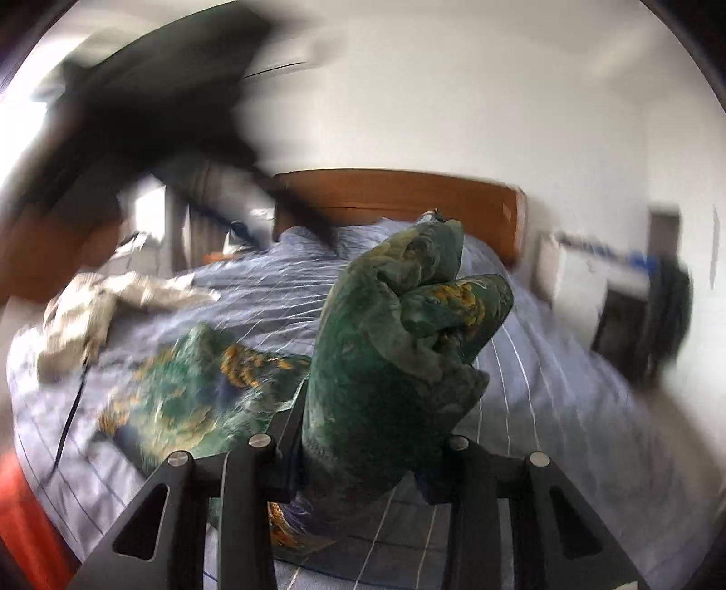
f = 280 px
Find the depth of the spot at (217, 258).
198.6 cm
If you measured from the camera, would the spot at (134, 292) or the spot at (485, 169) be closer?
the spot at (134, 292)
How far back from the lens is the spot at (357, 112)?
169.7 cm
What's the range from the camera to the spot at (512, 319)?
74.6 cm
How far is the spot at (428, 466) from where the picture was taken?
7.7 cm
